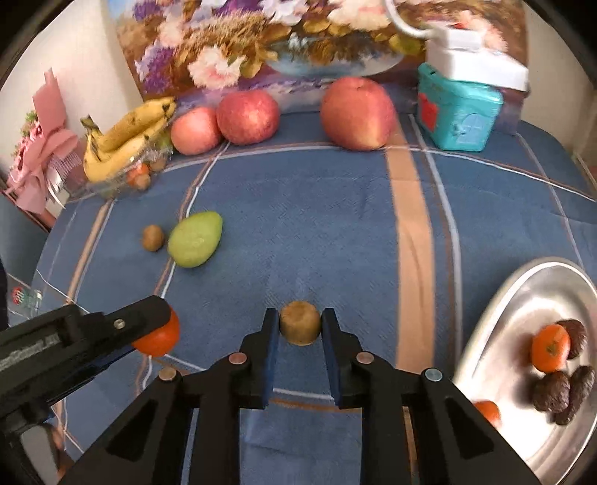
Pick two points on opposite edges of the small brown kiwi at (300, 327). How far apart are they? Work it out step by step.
Physical size ≈ 2.4 cm
Edge pixels: (300, 300), (300, 346)
Size in the image = 346 - 300 = 46 px
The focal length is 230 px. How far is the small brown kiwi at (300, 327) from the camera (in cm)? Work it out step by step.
Depth = focal length × physical size / size in the image = 230 × 2.4 / 46 = 12.0 cm
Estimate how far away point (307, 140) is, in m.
0.229
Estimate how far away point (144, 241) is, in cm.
19.4
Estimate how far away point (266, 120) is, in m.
0.220
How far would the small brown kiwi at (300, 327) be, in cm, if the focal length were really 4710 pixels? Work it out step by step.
Depth = focal length × physical size / size in the image = 4710 × 2.4 / 46 = 245.7 cm
